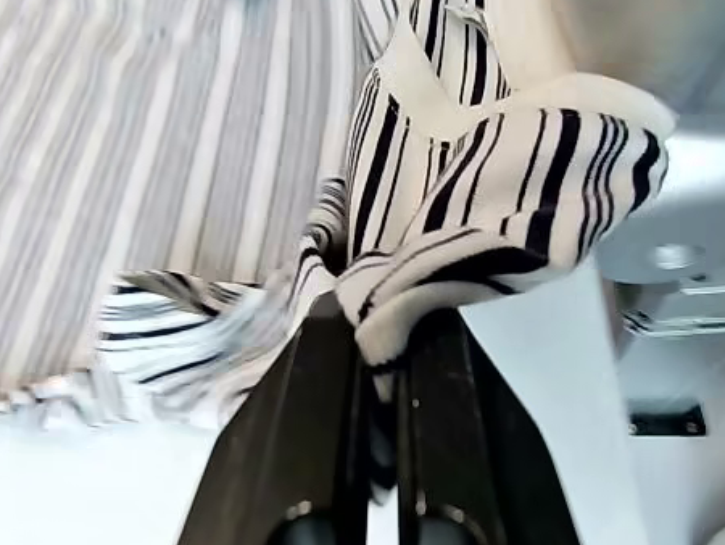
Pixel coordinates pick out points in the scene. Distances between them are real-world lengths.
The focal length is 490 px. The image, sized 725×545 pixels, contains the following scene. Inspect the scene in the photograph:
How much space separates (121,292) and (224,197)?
9.3 centimetres

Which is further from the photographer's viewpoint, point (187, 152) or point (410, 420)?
point (187, 152)

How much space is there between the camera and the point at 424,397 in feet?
0.206

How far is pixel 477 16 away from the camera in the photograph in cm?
12.5

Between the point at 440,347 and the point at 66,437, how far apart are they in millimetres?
211

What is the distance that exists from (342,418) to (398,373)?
0.037 ft

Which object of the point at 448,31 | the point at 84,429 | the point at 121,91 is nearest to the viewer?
the point at 448,31

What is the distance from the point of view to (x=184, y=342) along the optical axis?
176 mm

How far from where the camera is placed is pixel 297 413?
0.063 m

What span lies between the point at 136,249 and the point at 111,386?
7.9 cm

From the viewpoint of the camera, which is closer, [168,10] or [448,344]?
[448,344]

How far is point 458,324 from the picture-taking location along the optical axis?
0.068m

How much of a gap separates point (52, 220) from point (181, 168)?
0.248 feet

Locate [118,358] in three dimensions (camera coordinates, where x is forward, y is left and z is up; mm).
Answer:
(178, 84, -30)

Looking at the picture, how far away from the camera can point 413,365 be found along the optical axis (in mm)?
66

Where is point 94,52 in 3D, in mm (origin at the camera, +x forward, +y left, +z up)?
(335, 175, 144)

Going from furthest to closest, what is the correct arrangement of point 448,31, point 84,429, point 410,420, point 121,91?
point 121,91 > point 84,429 > point 448,31 > point 410,420

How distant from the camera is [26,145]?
0.313 metres

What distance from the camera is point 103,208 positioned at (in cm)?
27.1

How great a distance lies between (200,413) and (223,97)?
18.2cm

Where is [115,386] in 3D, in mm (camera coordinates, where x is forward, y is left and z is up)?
(197, 95, -44)

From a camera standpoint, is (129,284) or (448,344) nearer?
(448,344)

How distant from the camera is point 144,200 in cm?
26.6
